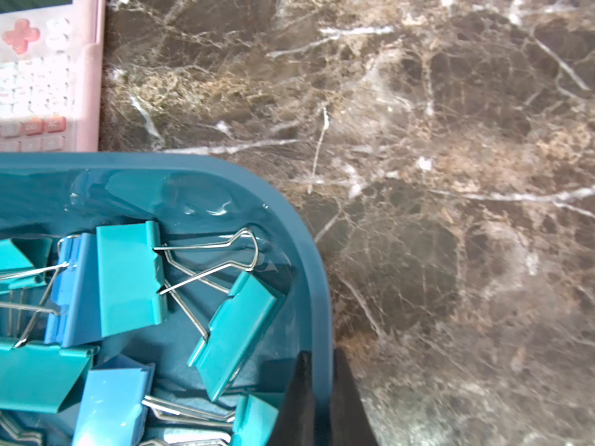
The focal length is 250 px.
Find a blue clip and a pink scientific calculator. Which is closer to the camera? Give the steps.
Blue clip: at (74, 328), depth ~ 12.7 cm
Pink scientific calculator: at (34, 61), depth ~ 15.0 cm
Depths: 12.7 < 15.0
Closer: blue clip
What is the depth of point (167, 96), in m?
0.161
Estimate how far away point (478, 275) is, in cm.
13.8
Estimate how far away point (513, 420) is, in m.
0.127
